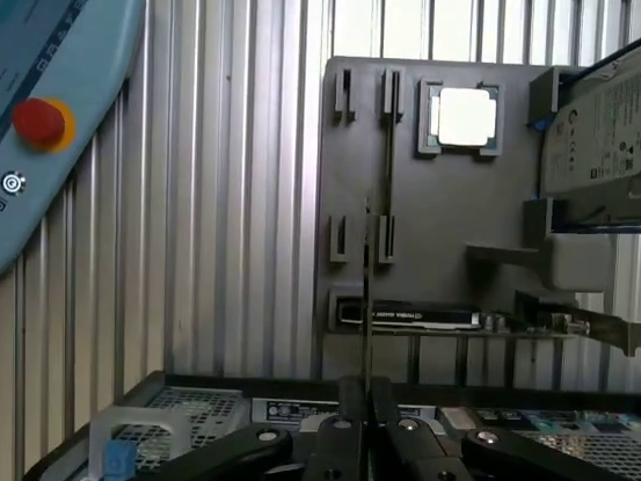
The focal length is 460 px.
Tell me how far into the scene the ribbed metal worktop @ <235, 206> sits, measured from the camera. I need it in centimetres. 36.4 centimetres
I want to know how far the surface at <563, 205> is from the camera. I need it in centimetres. 32.0 centimetres
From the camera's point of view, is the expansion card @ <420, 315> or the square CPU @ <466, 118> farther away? the square CPU
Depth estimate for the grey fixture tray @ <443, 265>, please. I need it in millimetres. 359 millimetres
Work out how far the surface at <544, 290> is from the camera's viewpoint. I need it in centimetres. 36.0 centimetres
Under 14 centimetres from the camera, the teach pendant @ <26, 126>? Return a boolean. false
